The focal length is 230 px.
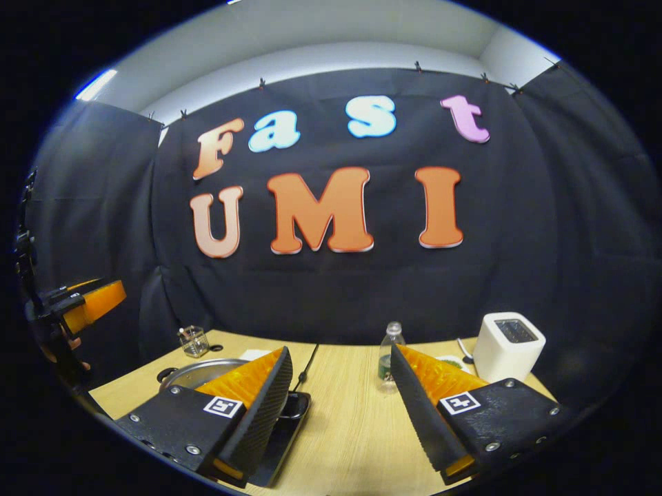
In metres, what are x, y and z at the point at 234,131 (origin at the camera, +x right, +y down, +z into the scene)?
(-0.386, -0.523, 0.699)

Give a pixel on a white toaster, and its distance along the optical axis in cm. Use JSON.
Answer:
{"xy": [509, 348], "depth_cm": 29.8}

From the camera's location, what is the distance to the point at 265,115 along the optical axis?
2.200 ft

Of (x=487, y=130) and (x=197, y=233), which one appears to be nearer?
(x=487, y=130)

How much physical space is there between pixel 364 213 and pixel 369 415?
629mm

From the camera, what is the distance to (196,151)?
73.3 centimetres

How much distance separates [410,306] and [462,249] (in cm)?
27.9

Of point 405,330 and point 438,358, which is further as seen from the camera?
point 405,330

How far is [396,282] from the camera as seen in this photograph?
2.267 ft

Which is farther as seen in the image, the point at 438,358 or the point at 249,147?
the point at 249,147

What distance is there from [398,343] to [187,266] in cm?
87.0

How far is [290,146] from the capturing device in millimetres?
679

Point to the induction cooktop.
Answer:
[285, 430]

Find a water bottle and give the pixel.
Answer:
(385,351)

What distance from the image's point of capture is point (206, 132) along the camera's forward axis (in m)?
0.714

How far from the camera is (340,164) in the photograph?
0.662 meters

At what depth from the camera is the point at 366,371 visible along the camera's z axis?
1.726 feet

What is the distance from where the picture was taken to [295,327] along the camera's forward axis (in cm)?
77.9

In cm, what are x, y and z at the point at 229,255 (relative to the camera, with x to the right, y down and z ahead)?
(-38.2, 2.9, 77.3)

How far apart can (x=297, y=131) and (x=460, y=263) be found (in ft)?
2.472
